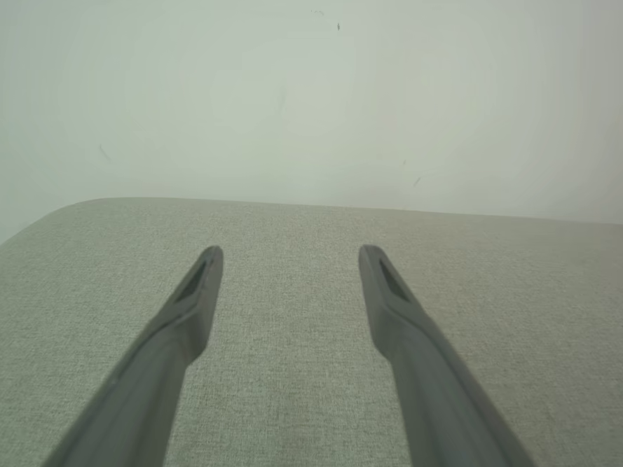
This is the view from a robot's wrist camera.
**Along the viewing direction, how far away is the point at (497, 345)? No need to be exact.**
11 inches

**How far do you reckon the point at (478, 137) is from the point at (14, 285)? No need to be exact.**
29 inches

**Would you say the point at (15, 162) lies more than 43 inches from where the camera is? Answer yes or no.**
no

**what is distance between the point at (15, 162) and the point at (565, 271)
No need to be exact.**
35 inches

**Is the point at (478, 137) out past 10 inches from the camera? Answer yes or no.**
yes

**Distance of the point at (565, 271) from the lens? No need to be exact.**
15 inches

